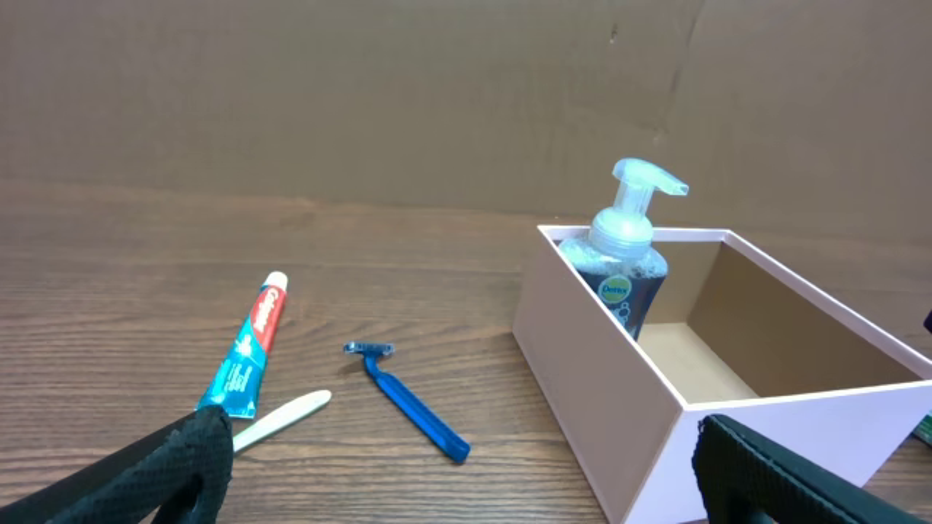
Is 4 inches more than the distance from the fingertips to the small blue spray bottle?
No.
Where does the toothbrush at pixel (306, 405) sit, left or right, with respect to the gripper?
left
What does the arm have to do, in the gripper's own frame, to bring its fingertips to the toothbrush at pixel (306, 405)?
Left 4.0 inches; down 5.6 inches; forward 6.3 inches.
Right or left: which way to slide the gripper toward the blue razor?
left
